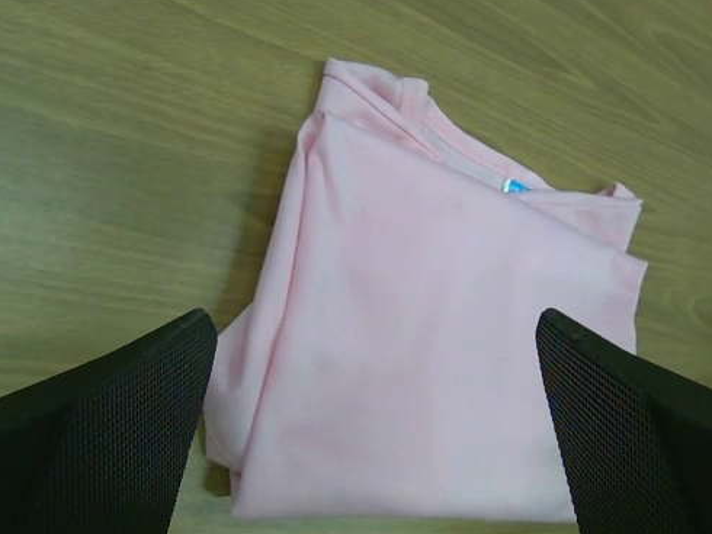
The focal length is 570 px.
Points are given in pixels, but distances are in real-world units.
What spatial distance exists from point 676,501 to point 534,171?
0.304 m

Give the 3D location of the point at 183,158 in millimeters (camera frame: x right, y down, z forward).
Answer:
(-75, -47, 252)

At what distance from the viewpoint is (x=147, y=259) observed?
24.3cm

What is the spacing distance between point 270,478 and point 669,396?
18.3cm

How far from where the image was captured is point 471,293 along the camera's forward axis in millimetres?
289

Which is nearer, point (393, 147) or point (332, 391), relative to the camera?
point (332, 391)

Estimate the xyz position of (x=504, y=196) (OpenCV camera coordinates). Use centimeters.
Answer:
(8.3, -3.9, 31.2)

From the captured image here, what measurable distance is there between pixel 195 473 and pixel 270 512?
0.037 metres

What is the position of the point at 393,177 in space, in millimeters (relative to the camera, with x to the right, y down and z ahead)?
(18, -43, 275)

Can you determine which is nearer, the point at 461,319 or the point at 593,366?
the point at 593,366

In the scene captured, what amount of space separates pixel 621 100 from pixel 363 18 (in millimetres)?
219

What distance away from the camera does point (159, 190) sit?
24.7cm

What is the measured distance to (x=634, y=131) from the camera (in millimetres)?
410

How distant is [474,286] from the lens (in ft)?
0.953

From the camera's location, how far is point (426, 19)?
321 millimetres

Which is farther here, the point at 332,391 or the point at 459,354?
the point at 459,354

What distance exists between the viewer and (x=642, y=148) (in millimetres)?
414

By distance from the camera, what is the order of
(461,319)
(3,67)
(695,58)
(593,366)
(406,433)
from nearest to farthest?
(593,366), (3,67), (406,433), (461,319), (695,58)

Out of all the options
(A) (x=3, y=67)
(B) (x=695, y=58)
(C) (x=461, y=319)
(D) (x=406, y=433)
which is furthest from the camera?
(B) (x=695, y=58)

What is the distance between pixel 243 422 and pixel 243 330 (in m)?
0.038

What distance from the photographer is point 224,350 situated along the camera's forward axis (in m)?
0.240

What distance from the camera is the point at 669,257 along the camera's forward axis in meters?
0.423

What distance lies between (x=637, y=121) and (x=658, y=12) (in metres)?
0.104
